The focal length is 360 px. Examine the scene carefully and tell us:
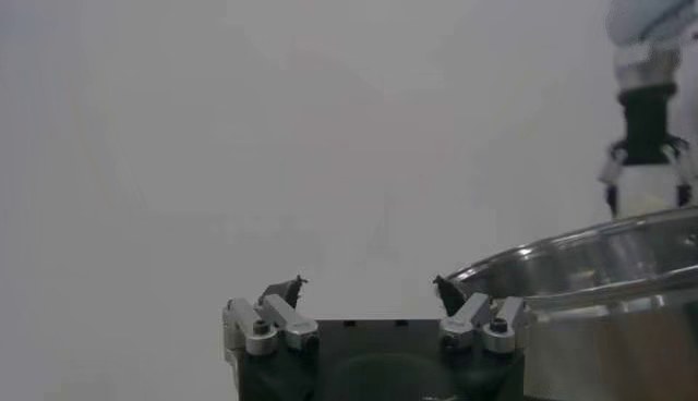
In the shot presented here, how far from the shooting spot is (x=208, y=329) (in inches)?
23.12

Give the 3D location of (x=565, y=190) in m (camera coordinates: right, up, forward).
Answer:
(0.446, 0.025, 0.740)

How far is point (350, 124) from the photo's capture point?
66.9 cm

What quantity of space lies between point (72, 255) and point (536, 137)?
872mm

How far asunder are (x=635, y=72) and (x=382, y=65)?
39.8 cm

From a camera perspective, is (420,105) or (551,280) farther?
(420,105)

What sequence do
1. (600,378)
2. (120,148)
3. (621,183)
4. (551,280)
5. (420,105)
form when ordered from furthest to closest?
(420,105), (120,148), (621,183), (551,280), (600,378)

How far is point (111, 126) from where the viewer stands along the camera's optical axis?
59.4 cm

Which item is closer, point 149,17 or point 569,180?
point 149,17

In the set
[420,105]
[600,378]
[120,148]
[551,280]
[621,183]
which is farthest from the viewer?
[420,105]

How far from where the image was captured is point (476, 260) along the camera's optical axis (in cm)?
68.5

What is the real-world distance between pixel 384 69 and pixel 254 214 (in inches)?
14.52

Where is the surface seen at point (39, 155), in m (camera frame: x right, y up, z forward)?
(-0.499, 0.075, 0.570)

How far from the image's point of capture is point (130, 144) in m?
0.60

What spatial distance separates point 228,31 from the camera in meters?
0.65

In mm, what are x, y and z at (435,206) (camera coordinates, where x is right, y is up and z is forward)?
(161, -8, 683)

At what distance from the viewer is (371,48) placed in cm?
69.4

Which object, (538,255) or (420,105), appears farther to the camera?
(420,105)

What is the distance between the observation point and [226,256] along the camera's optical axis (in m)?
0.60

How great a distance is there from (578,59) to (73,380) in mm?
1120

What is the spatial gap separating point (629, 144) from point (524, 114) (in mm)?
262

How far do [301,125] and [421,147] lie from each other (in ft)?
0.76

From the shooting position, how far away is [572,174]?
0.75 meters
